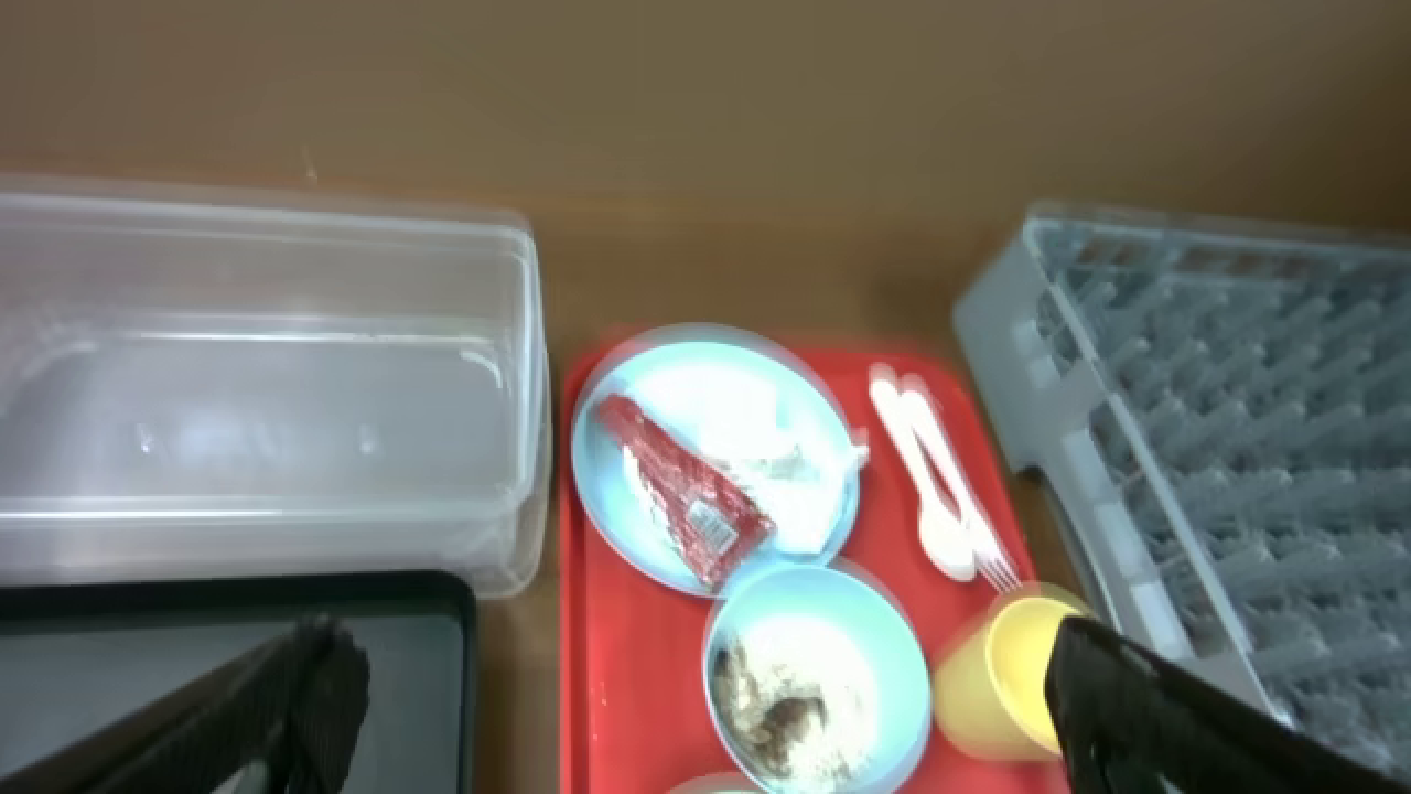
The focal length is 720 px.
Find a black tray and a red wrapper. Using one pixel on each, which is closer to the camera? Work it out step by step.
Black tray: at (104, 642), depth ≈ 34.7 cm
Red wrapper: at (717, 526), depth ≈ 41.8 cm
Comparison: 34.7 < 41.8
Closer to the camera: black tray
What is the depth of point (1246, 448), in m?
0.563
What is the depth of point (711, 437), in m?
0.482
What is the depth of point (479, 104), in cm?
53.1
